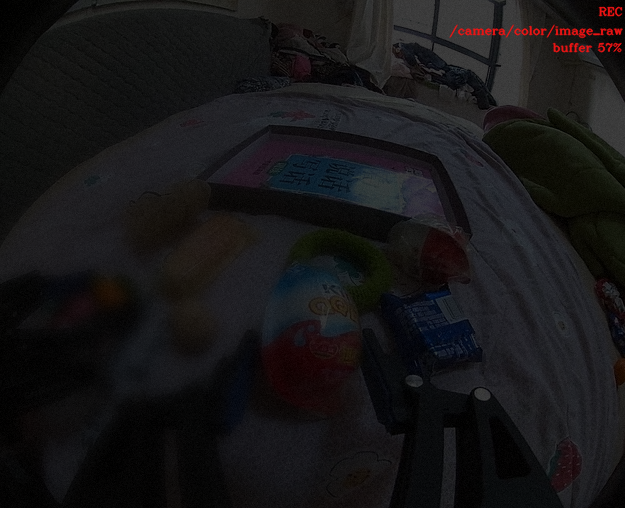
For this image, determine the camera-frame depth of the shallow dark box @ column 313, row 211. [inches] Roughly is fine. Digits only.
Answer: 9
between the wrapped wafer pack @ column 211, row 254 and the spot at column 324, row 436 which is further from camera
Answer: wrapped wafer pack @ column 211, row 254
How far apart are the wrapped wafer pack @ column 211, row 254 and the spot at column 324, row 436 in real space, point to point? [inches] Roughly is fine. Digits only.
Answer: 6
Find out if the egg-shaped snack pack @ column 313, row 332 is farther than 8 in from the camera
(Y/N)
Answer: N
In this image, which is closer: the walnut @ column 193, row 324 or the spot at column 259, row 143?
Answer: walnut @ column 193, row 324
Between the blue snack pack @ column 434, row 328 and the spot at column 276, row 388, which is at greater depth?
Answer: blue snack pack @ column 434, row 328
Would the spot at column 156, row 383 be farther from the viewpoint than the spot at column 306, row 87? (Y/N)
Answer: N
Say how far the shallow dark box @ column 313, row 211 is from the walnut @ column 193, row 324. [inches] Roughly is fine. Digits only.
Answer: 6
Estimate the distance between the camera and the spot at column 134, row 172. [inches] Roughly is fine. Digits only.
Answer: 12
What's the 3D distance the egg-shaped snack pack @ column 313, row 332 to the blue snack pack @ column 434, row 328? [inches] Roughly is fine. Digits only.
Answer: 3
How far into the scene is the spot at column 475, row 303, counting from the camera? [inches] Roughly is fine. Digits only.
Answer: 7
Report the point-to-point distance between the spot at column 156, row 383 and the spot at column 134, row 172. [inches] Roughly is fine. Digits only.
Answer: 14
